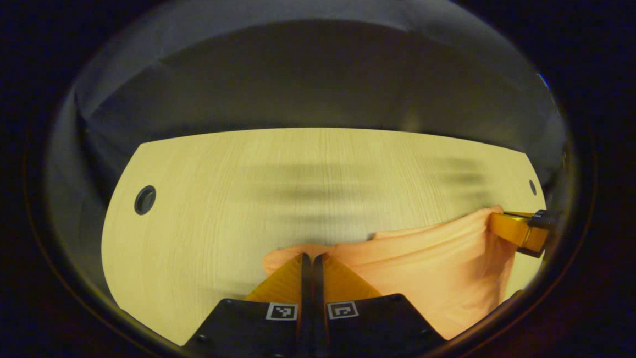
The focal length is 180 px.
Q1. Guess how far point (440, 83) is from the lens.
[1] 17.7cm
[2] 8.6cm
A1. [1] 17.7cm

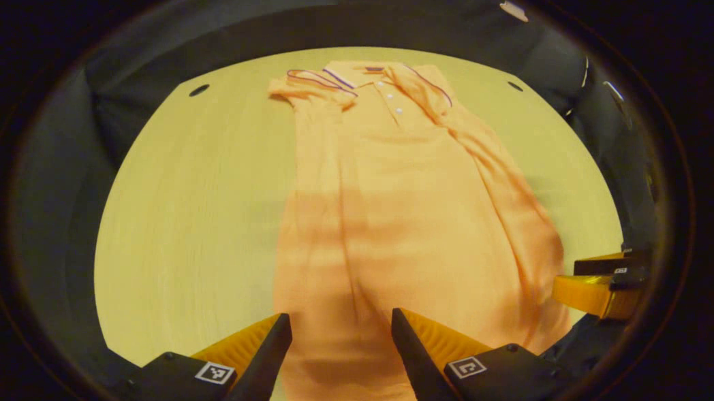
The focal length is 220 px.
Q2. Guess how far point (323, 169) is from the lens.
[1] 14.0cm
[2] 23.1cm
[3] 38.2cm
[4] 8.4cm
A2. [2] 23.1cm

